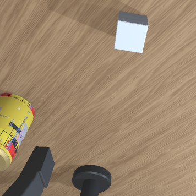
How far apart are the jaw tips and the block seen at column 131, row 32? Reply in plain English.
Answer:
Distance is 17.8 centimetres.
